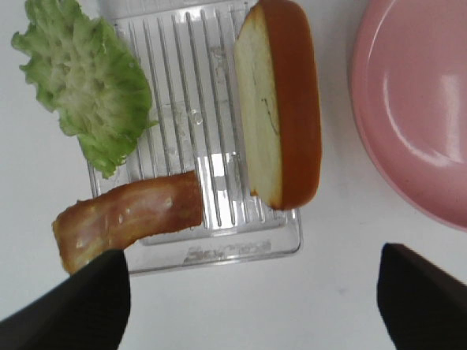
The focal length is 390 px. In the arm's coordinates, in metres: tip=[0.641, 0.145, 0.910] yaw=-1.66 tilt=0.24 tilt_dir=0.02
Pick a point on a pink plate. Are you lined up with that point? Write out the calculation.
Pink plate: pixel (428, 65)
Spot straight below the gripper: (252, 188)
Offset right in the picture ~ 0.126 m
Offset up in the picture ~ 0.090 m
Picture right, in the arm's axes = (cos(yaw), sin(yaw)) = (cos(-1.66), sin(-1.66)) = (-0.089, -0.996)
Picture up, in the arm's axes = (-sin(yaw), cos(yaw)) = (0.996, -0.089)
Move = offset right * picture right + offset up * picture up = 0.126 * (-0.089, -0.996) + 0.090 * (0.996, -0.089) = (0.078, -0.134) m
Target = tip + move = (0.641, 0.145) + (0.078, -0.134) = (0.719, 0.011) m
Distance to move = sqrt(0.078**2 + (-0.134)**2) = 0.155 m
Lined up (within 0.02 m)? 0.155 >= 0.02, so no
